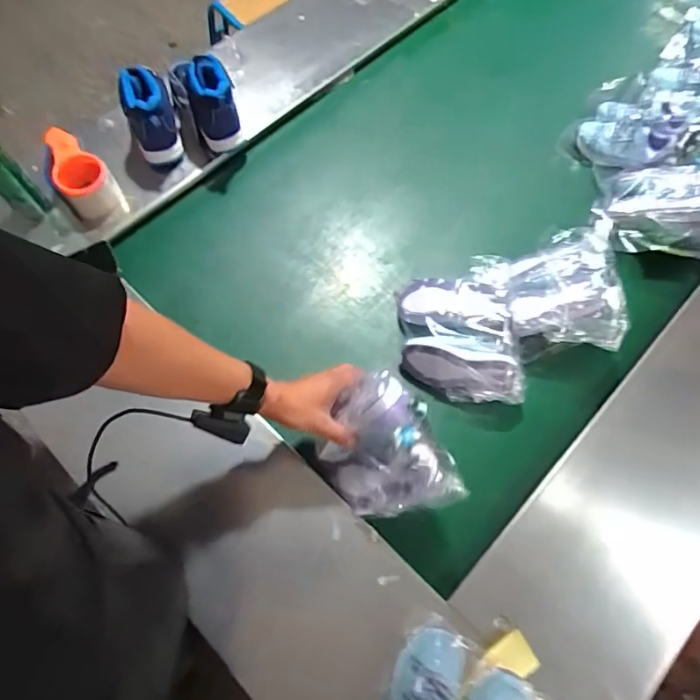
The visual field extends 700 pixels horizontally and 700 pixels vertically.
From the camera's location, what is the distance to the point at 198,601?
0.640m

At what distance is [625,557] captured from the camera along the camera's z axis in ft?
2.475

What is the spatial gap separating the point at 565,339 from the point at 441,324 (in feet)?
0.620

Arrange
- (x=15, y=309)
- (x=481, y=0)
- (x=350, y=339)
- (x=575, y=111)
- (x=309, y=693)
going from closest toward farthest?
(x=15, y=309), (x=309, y=693), (x=350, y=339), (x=575, y=111), (x=481, y=0)

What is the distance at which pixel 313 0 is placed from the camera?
3.639ft

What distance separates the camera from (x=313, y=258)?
0.876 meters

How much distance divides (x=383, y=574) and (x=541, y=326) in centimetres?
43.1

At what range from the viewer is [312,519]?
674 mm

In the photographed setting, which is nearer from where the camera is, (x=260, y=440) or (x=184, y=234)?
(x=260, y=440)

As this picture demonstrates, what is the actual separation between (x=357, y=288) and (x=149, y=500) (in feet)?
1.513

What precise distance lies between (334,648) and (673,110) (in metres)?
1.107

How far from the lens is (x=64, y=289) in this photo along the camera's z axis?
0.373 meters

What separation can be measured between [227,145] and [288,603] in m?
0.783

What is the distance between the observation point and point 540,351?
79.3 cm

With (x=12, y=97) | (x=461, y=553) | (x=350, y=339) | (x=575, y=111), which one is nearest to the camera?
(x=461, y=553)

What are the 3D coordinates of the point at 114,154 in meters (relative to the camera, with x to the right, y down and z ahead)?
(-0.434, -0.361, 0.910)

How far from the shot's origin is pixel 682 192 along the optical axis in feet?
2.754

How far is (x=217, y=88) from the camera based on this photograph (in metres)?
0.827

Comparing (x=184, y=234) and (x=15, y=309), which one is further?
(x=184, y=234)

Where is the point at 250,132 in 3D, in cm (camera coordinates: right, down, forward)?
(-19.7, -43.0, 97.2)

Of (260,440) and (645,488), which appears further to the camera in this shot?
(645,488)

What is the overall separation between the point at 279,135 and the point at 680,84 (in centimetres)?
80.5

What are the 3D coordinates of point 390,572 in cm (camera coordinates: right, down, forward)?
(5.5, 29.6, 65.7)
